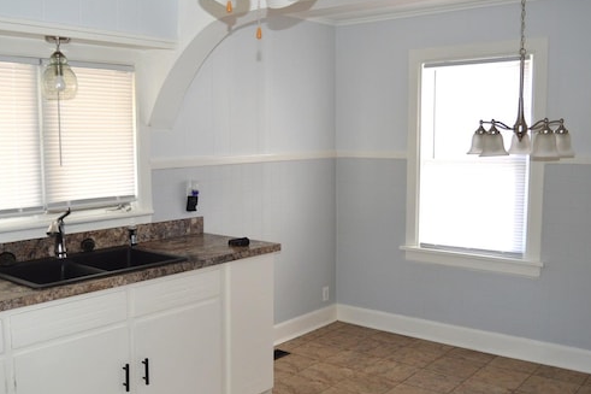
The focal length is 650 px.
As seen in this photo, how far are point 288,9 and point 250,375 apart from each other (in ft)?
6.75

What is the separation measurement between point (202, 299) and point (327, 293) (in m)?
2.20

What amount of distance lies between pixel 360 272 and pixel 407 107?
1396 mm

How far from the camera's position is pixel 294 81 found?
4.96 meters

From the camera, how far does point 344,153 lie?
5419 millimetres

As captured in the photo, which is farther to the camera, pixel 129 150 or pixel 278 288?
pixel 278 288

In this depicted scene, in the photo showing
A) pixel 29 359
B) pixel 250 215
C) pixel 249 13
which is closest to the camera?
pixel 29 359

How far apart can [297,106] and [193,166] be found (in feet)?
3.94

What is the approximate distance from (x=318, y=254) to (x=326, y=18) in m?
1.87

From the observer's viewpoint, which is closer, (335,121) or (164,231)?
(164,231)

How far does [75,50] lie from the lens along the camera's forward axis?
3430mm

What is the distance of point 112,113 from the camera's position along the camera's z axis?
3.72 meters

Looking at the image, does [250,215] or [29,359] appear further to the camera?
[250,215]

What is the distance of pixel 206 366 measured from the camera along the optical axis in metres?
3.45

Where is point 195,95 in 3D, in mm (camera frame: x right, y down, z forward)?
(-636, -643, 4150)

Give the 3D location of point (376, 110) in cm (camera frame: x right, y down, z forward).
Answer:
(63, -68, 522)

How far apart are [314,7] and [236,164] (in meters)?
1.47

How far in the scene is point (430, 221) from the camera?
507 cm

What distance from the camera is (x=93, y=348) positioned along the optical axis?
2.89m

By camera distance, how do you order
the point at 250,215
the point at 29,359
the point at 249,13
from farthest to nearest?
the point at 250,215
the point at 249,13
the point at 29,359

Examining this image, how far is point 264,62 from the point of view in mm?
4666

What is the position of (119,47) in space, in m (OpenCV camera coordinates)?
(-0.98, -0.84, 3.63)

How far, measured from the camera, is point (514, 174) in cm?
463
